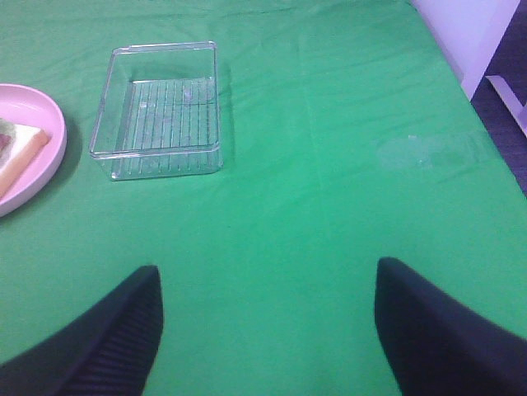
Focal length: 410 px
distance gripper fingertips→the green cloth near (361, 156)? (Unit: centimeters) -> 38 cm
